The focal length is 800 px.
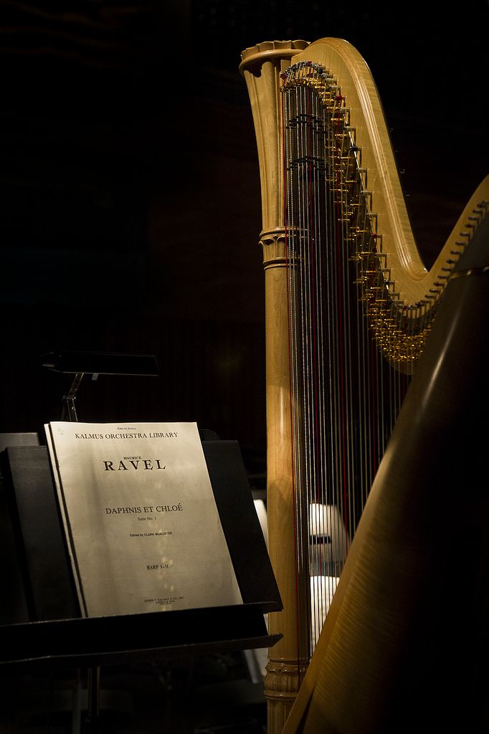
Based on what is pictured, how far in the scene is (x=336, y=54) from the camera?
1.55 meters

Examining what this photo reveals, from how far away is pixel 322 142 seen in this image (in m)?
1.64

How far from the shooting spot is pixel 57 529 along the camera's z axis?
3.72ft

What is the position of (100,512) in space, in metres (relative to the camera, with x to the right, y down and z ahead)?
(-0.21, 0.21, 1.16)

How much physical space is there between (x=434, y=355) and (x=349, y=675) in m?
0.38

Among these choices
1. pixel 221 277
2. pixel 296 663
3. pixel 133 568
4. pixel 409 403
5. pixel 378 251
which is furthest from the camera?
pixel 221 277

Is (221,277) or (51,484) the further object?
(221,277)

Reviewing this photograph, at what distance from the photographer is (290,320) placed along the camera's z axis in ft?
5.89

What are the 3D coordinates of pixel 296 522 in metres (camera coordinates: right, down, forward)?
(0.12, 0.35, 1.79)

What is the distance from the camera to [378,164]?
4.56 feet

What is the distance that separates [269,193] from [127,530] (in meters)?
0.95

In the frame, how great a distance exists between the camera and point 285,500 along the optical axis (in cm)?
179

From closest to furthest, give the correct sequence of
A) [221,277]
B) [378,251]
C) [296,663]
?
[378,251], [296,663], [221,277]

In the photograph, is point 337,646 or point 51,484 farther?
point 51,484

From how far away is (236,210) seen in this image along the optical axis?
4.15 m

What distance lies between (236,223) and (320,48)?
2546mm

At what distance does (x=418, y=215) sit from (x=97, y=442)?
145 inches

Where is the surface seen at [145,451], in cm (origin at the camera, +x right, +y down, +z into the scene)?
(-15, 13, 125)

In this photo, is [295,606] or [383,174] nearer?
[383,174]

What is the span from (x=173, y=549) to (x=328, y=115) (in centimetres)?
89

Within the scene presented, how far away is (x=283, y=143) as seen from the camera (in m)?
1.80

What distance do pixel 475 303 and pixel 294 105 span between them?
1.03 meters

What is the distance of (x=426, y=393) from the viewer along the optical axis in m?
0.90
